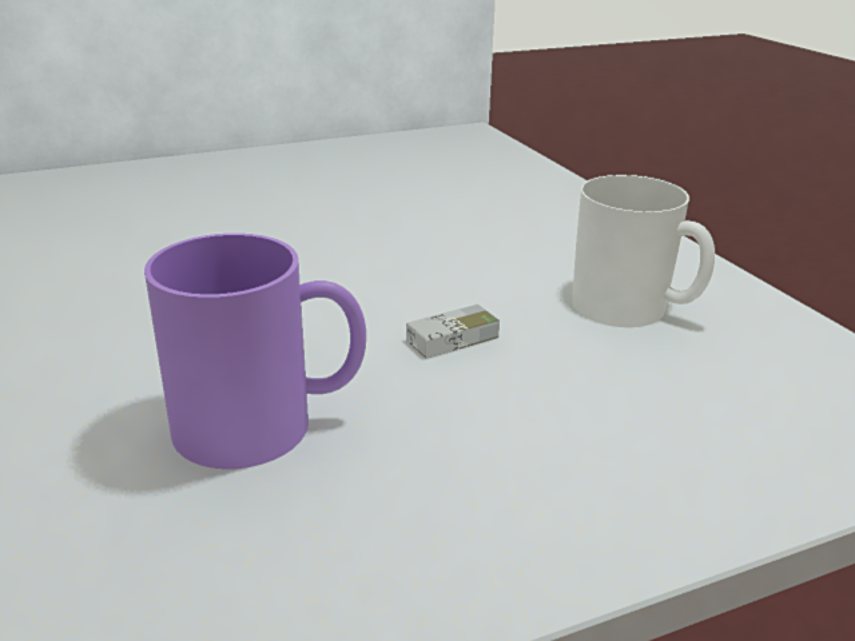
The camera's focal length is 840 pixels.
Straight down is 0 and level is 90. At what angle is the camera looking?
61 degrees
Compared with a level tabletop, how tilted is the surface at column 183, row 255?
90 degrees
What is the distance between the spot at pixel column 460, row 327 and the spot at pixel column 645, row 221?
14.8 cm
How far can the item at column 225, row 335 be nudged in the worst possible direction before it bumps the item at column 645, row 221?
20.3 cm
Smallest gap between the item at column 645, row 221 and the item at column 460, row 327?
7.5 cm
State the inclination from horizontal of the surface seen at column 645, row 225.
89 degrees
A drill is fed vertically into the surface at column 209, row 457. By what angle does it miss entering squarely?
90 degrees
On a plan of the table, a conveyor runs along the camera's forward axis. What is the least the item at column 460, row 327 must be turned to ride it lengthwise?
59 degrees
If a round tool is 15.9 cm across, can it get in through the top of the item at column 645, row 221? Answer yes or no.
No
